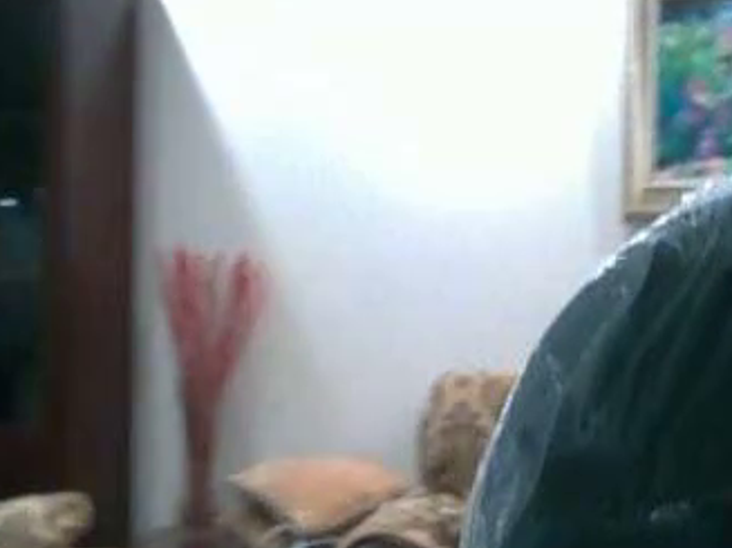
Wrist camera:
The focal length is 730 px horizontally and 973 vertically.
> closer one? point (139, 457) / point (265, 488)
I'd say point (265, 488).
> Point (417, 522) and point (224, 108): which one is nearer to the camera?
Point (417, 522) is closer.
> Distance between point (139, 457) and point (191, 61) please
1.15 meters or so.
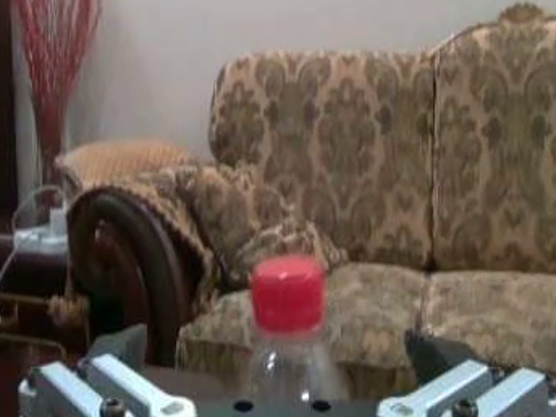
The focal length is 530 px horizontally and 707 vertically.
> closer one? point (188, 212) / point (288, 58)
I'd say point (188, 212).
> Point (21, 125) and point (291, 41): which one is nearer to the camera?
Point (291, 41) is closer.
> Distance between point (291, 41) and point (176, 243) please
1.00 meters or so.
